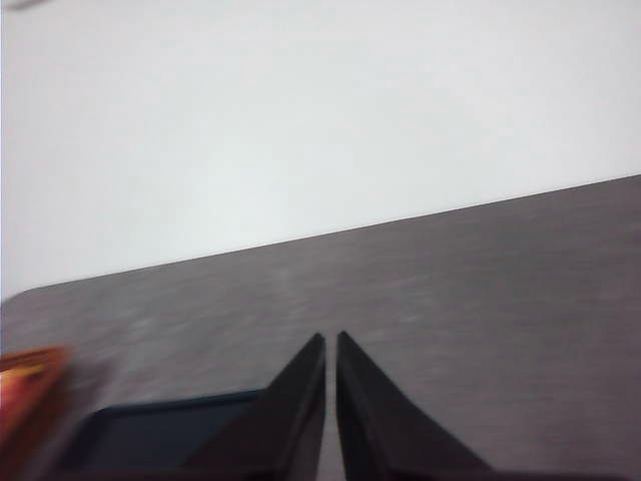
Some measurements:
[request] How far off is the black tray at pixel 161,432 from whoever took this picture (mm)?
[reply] 462 mm
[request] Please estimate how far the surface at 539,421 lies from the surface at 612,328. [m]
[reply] 0.135 m
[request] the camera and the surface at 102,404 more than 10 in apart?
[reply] Yes
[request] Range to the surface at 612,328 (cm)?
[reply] 43.0 cm
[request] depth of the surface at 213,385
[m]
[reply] 0.510 m
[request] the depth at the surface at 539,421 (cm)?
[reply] 36.3 cm
